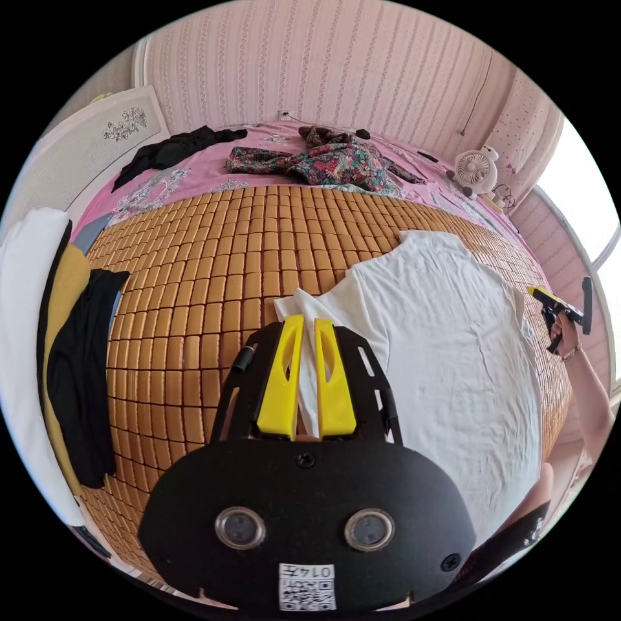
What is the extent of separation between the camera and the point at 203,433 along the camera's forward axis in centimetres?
16.2

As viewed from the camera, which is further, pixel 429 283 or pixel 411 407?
pixel 429 283

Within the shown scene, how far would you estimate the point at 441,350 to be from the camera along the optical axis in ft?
0.80

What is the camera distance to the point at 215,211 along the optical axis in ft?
1.05

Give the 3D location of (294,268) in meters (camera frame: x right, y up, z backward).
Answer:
(-0.029, 0.072, -0.270)

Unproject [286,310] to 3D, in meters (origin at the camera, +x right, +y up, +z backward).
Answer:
(-0.035, 0.006, -0.232)

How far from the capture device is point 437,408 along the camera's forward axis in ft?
0.67

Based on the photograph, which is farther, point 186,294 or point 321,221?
point 321,221

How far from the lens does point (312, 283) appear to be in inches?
10.36

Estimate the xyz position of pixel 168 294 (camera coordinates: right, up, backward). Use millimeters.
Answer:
(-224, 32, -226)

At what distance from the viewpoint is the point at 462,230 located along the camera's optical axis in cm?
43.3

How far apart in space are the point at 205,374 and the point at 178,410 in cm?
6.0

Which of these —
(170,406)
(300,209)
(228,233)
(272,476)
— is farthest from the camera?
(300,209)

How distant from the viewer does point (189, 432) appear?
0.521ft

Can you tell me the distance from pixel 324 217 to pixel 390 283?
0.19 meters

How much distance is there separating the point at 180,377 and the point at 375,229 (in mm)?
428

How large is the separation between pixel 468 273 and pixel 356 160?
417 mm

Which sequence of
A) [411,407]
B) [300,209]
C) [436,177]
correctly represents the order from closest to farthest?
1. [411,407]
2. [300,209]
3. [436,177]

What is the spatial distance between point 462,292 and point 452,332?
4.48 inches

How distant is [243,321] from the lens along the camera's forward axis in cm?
22.4

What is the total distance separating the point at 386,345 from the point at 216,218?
0.38 meters

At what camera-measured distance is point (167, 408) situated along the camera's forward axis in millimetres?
164

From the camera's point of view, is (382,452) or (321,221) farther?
(321,221)
